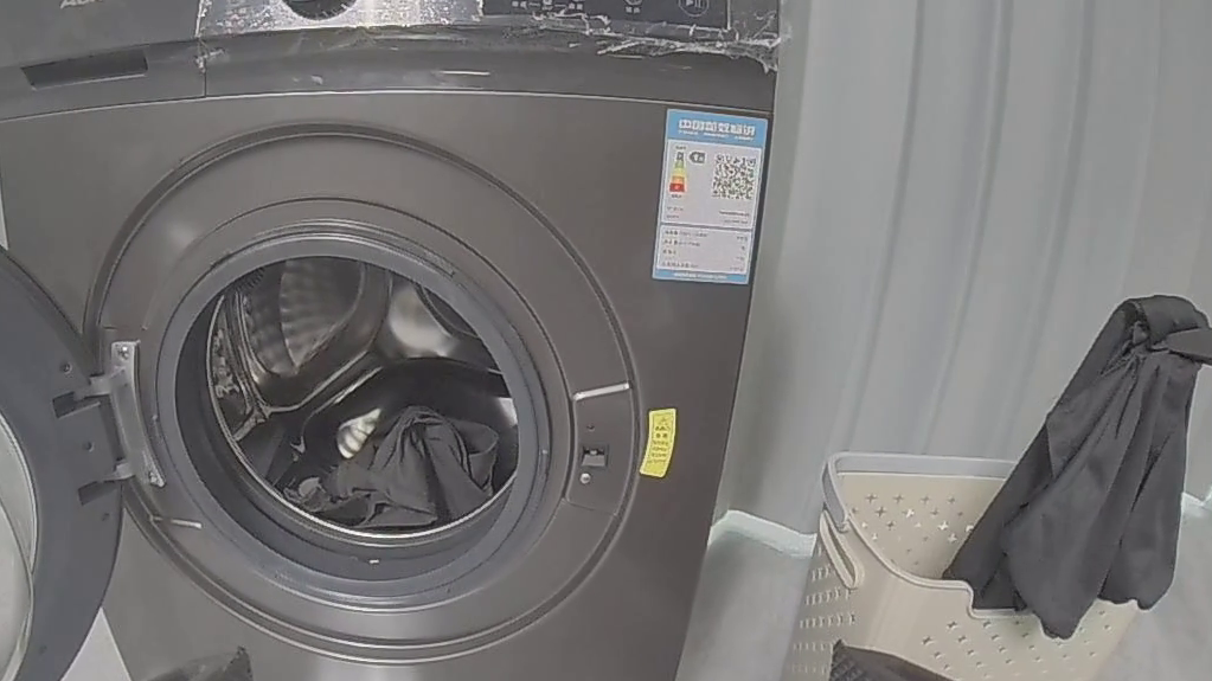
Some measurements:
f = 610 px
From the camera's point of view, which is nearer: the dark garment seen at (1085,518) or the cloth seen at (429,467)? dark garment
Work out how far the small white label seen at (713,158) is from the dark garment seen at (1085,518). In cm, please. 39.8
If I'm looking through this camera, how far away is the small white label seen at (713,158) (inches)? 15.0
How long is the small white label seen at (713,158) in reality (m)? 0.111
